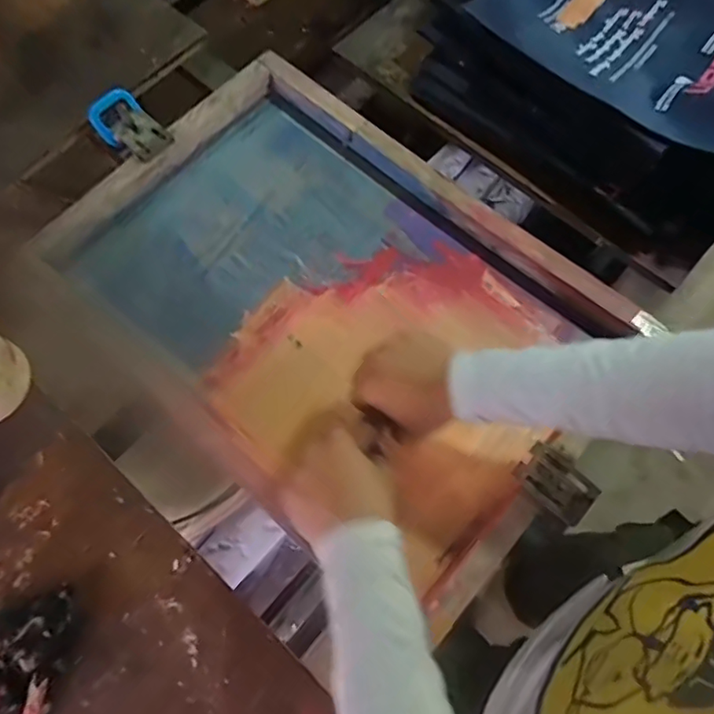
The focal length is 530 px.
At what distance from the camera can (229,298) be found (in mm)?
662

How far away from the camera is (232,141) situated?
0.742 metres

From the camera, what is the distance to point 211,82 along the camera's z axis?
0.932 m

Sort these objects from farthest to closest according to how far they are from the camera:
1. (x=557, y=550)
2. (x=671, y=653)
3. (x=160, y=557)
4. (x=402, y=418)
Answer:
1. (x=557, y=550)
2. (x=160, y=557)
3. (x=402, y=418)
4. (x=671, y=653)

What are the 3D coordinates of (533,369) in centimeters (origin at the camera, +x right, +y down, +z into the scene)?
(14.6, 1.1, 43.3)

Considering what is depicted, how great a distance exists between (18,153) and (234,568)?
3.001 feet

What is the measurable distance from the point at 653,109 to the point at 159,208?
0.637 m

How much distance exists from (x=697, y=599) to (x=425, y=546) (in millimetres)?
280

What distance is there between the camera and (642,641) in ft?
1.132

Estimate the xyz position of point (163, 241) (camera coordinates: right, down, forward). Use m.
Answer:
(-0.255, -0.152, 0.691)

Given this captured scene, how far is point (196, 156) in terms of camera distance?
0.734 m

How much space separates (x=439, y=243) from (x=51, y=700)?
65.2 cm

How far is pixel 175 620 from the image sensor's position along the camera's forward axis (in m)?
0.544

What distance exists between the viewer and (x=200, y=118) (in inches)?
28.35

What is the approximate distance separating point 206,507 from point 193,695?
24.18 inches

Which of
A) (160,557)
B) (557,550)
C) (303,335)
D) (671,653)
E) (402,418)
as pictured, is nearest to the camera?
(671,653)

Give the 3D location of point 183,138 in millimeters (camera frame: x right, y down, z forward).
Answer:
(-235, -296, 713)

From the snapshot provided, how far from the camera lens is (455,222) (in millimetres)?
688

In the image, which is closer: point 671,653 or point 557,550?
point 671,653

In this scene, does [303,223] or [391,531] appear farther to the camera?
[303,223]

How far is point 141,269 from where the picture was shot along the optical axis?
673 mm

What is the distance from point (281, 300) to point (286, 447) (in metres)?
0.183

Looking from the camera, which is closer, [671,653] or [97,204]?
[671,653]
